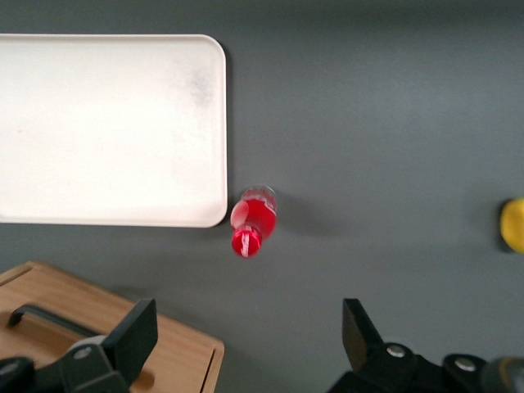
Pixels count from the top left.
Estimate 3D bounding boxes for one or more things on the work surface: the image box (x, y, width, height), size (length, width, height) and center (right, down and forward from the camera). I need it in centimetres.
1. red bottle: [230, 186, 47, 72]; [4.5, 4.3, 17.8]; [-0.6, 1.5, 37.2] cm

